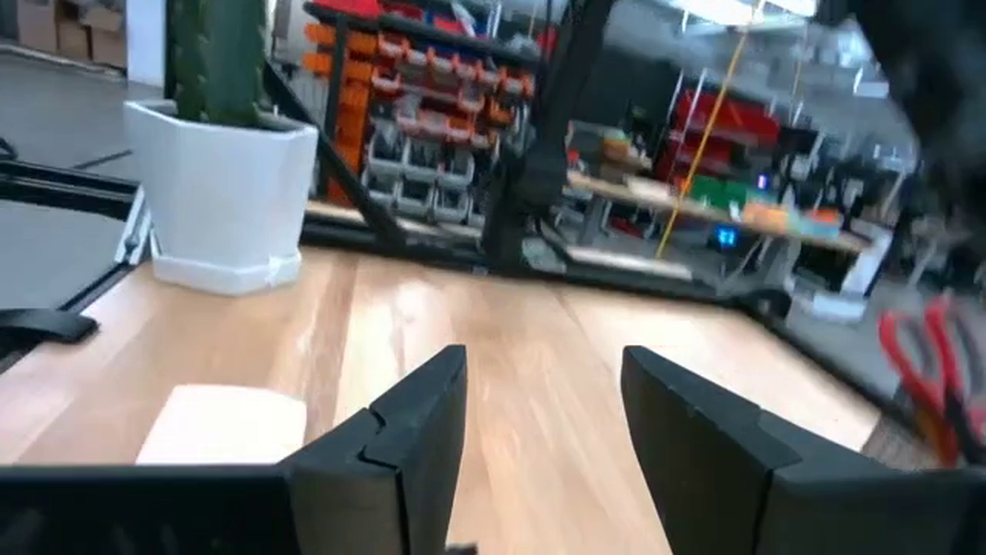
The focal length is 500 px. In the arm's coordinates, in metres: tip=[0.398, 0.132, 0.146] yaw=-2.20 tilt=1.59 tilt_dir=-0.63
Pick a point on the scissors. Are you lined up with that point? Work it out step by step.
Scissors: pixel (946, 395)
Where the gripper would land, going straight down: below the image
Offset right in the image ≈ 0.280 m
Offset up in the image ≈ 0.162 m
Image right, in the arm's axes = (cos(yaw), sin(yaw)) = (cos(-2.20), sin(-2.20)) = (-0.589, -0.808)
Image up, in the arm's axes = (-sin(yaw), cos(yaw)) = (0.808, -0.589)
Move = offset right × image right + offset up × image up = 0.280 × (-0.589, -0.808) + 0.162 × (0.808, -0.589) = (-0.034, -0.322) m
Target = tip + move = (0.398, 0.132) + (-0.034, -0.322) = (0.364, -0.190) m
Length of the move = √((-0.034)² + (-0.322)²) = 0.324 m
Lined up (within 0.02 m)? 0.324 ≥ 0.02, so no
